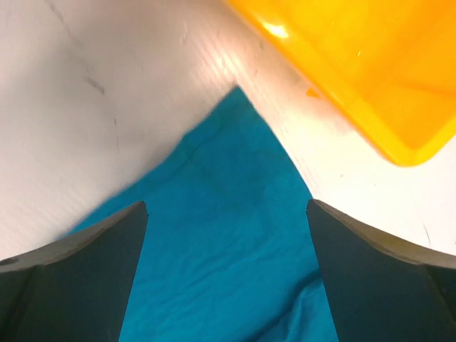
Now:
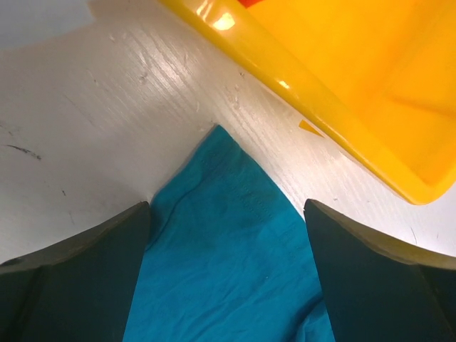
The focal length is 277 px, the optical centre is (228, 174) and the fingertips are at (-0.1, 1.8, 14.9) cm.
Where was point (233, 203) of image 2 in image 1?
[244, 157]
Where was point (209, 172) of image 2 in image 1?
[226, 125]
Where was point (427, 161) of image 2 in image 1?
[417, 131]
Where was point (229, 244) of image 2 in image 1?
[237, 194]
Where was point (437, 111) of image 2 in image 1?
[441, 92]
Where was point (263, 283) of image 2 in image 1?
[266, 241]
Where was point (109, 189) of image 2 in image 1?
[147, 124]
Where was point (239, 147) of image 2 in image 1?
[254, 107]
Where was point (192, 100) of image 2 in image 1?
[219, 63]
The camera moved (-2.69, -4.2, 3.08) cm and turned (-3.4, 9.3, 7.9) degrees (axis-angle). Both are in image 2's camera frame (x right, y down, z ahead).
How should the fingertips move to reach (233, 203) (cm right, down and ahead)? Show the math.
In image 1: (244, 157)
Lens distortion: small
Without the rotation = (244, 157) rotated by (3.4, -9.3, -7.9) degrees = (195, 141)
Disparity in y = 141 - 203 = -62 px
Pixels from centre = 141 - 174 = -33 px
Depth = (focal length * move down - pixels from centre * move ahead) / disparity = (277 * (-4.2) - (-33) * 3.08) / (-62) = (-1163.4 - (-101.64)) / (-62) = -1061.76 / (-62) = 17.1 cm
Right of the camera = (x - centre x) * depth / focal length = (233 - 228) * 17.1 / 277 = 0.3 cm
Down from the camera = (y - centre y) * depth / focal length = (203 - 174) * 17.1 / 277 = 1.8 cm
From the fingertips = (right, down, depth) - fingertips = (0.3, 1.8, 17.1) - (-0.1, 1.8, 14.9) = (0.4, 0.0, 2.2) cm
Between the fingers? maybe
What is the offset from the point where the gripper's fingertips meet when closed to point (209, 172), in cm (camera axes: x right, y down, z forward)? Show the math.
In image 1: (226, 125)
Lens distortion: small
Without the rotation = (226, 125) rotated by (3.4, -9.3, -7.9) degrees = (172, 111)
Disparity in y = 111 - 172 = -61 px
Pixels from centre = 111 - 174 = -63 px
Depth = (focal length * move down - pixels from centre * move ahead) / disparity = (277 * (-4.2) - (-63) * 3.08) / (-61) = (-1163.4 - (-194.04)) / (-61) = -969.36 / (-61) = 15.9 cm
Right of the camera = (x - centre x) * depth / focal length = (209 - 228) * 15.9 / 277 = -1.1 cm
Down from the camera = (y - centre y) * depth / focal length = (172 - 174) * 15.9 / 277 = -0.1 cm
From the fingertips = (right, down, depth) - fingertips = (-1.1, -0.1, 15.9) - (-0.1, 1.8, 14.9) = (-1.0, -1.9, 1.0) cm
Between the fingers? no
